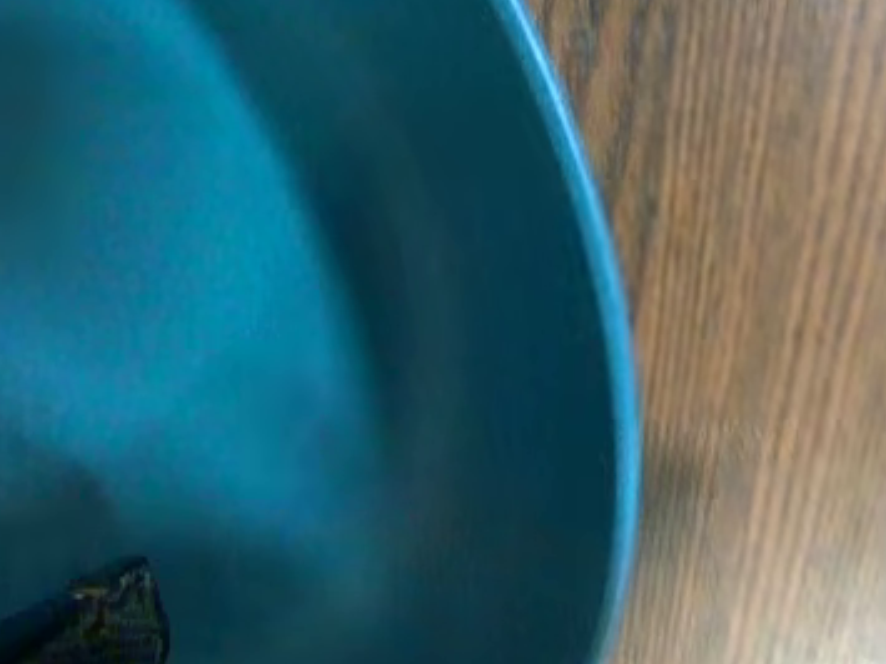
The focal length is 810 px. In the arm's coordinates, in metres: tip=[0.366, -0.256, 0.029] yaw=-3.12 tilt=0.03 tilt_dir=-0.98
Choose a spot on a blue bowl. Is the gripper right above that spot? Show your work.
Blue bowl: at (136, 288)
Where the gripper would land: (556, 431)
Error right in the picture ≈ -0.063 m
Error up in the picture ≈ 0.024 m
Picture right, in the arm's axes = (cos(yaw), sin(yaw)) = (cos(-3.12), sin(-3.12)) = (-1.000, -0.022)
Picture up, in the arm's axes = (-sin(yaw), cos(yaw)) = (0.022, -1.000)
Move = error right * picture right + error up * picture up = -0.063 * (-1.000, -0.022) + 0.024 * (0.022, -1.000) = (0.064, -0.023) m
Goal = tip + move = (0.366, -0.256) + (0.064, -0.023) = (0.430, -0.279) m
Distance to move = sqrt(0.064^2 + (-0.023)^2) = 0.068 m
Lined up (within 0.02 m)? 0.068 >= 0.02, so no
